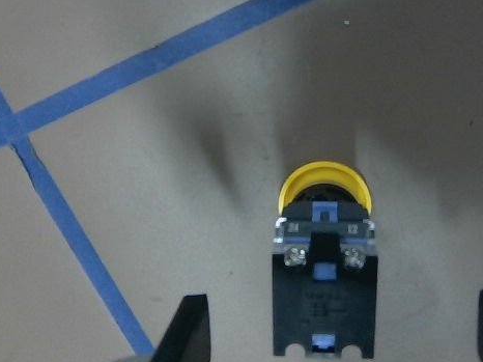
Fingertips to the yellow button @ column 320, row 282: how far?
1.8 cm.

